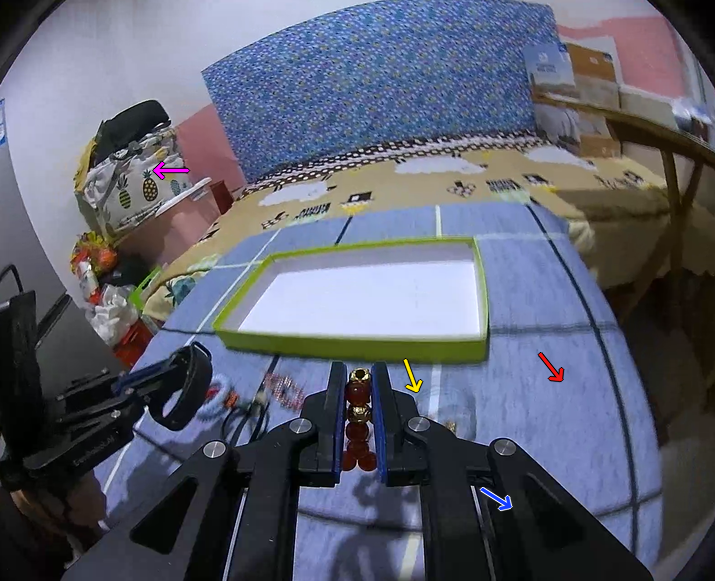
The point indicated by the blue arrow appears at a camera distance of 4.0 centimetres.
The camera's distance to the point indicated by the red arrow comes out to 16.7 centimetres.
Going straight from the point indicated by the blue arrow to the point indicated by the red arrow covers 18.1 centimetres.
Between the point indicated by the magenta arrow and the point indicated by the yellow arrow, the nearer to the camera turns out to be the point indicated by the yellow arrow.
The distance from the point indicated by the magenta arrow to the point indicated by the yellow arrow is 123.3 centimetres.
